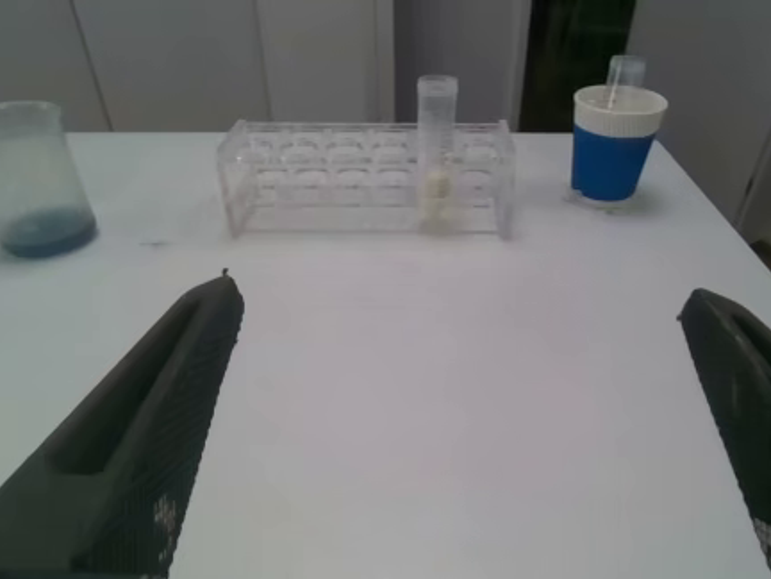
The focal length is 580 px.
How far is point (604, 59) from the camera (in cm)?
237.2
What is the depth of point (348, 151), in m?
0.51
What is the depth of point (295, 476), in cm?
30.0
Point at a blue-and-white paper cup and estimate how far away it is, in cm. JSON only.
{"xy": [614, 131], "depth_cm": 48.1}
